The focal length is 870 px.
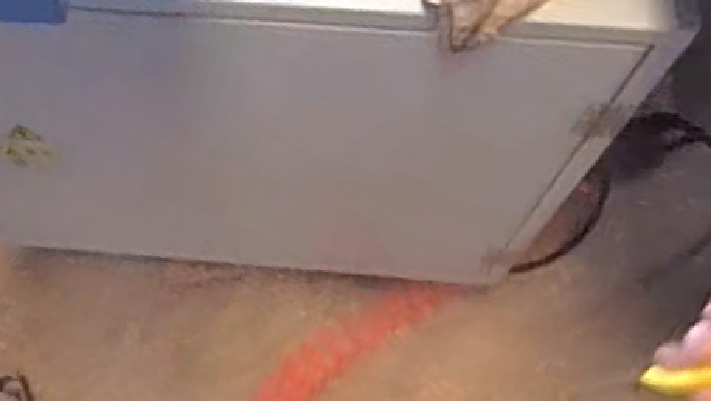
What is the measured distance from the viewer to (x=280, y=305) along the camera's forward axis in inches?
55.35

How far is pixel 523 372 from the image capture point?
1383 millimetres

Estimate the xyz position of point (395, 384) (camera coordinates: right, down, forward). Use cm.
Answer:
(6.0, 29.1, 137.9)

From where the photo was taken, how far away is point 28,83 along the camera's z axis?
3.589ft

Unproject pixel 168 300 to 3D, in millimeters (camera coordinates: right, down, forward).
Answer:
(-307, 164, 1395)

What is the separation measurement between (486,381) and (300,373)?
0.298 meters

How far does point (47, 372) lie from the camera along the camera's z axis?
1.334 meters

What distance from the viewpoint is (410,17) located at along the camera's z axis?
779 mm

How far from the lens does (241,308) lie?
1.398 meters

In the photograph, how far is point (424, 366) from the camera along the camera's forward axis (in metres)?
1.387

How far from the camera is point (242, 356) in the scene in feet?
4.533

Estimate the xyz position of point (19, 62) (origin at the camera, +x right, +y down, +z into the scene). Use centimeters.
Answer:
(-42.1, -17.3, 106.5)

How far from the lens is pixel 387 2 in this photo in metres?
0.772
